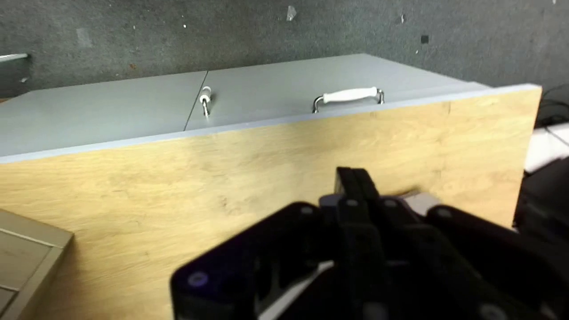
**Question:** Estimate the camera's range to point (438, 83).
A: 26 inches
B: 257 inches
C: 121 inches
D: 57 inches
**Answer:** A

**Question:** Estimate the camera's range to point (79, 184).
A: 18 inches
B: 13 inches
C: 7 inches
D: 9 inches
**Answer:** A

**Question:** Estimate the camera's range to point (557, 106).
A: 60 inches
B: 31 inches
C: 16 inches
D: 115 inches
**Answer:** A

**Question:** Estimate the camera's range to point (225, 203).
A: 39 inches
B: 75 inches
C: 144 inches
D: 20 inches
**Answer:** D

